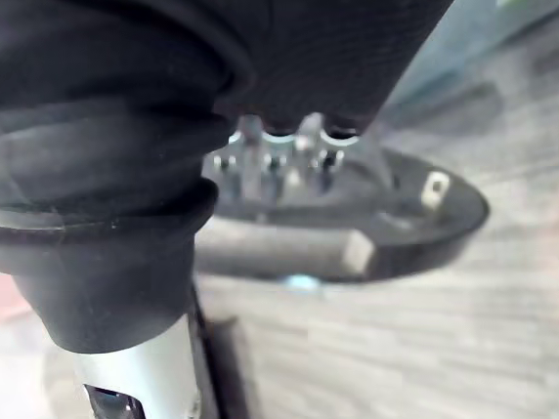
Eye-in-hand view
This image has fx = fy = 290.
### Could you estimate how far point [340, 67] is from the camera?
6.7 cm

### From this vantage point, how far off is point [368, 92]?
7.8 cm

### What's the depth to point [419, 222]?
19.6 cm

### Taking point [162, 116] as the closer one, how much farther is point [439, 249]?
16.0 cm

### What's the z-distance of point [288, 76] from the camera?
6.8 cm

